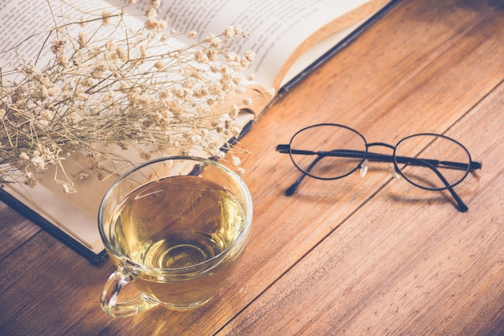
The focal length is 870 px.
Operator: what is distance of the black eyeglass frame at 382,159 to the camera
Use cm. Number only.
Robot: 57.1
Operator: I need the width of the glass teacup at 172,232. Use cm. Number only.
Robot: 8.4
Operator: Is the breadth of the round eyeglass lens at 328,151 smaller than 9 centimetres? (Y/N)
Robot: Y
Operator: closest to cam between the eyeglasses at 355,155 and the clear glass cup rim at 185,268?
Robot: clear glass cup rim
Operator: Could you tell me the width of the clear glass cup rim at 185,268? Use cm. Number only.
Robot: 8.2
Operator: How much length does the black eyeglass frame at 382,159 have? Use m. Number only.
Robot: 0.132
